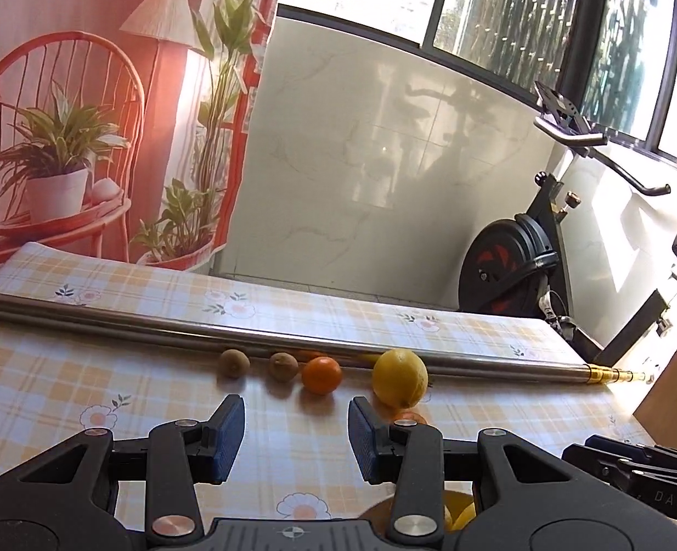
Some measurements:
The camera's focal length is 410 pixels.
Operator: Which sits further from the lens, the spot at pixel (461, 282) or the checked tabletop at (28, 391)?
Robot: The spot at pixel (461, 282)
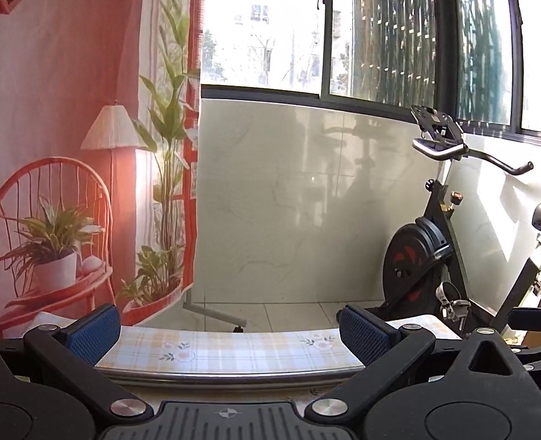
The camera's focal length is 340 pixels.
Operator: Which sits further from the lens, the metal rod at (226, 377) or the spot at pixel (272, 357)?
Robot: The spot at pixel (272, 357)
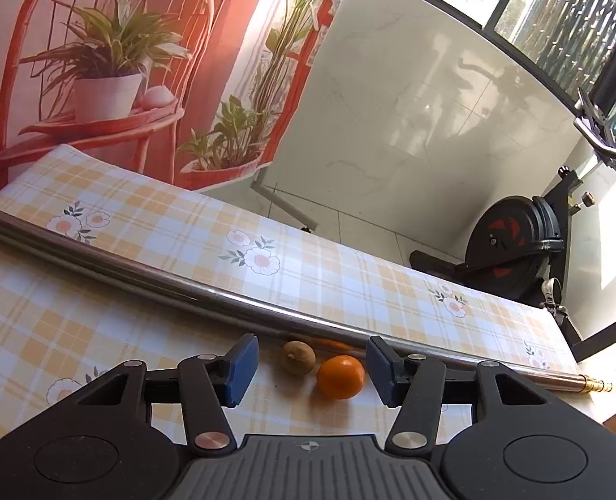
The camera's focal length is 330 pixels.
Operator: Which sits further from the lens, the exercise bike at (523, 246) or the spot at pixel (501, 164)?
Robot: The spot at pixel (501, 164)
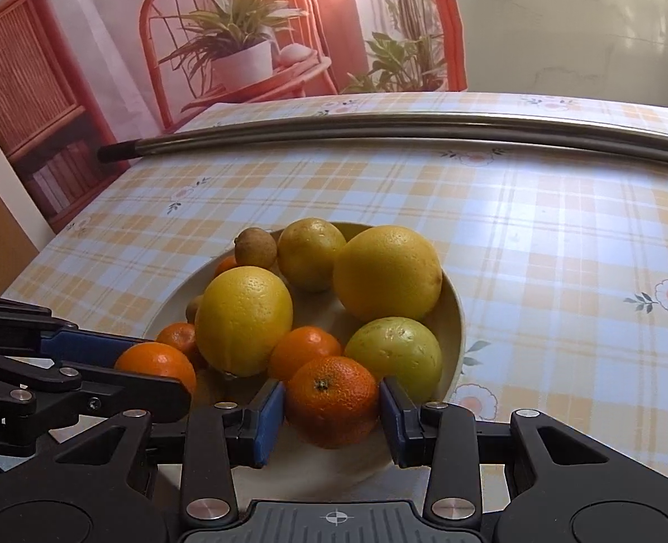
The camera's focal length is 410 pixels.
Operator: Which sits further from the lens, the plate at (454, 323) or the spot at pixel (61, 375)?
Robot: The plate at (454, 323)
